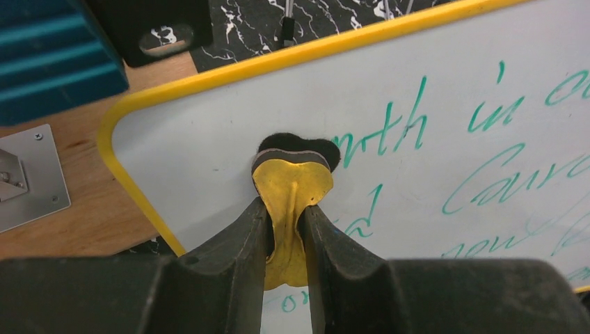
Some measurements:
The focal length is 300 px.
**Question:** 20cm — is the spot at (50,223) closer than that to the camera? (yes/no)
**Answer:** No.

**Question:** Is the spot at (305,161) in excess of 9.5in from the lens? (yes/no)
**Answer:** No.

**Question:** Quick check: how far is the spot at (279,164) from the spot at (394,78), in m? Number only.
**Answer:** 0.062

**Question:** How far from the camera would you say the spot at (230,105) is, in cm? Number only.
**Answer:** 12.8

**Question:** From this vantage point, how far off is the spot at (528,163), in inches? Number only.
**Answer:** 6.6

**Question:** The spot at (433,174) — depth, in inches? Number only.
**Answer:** 6.5

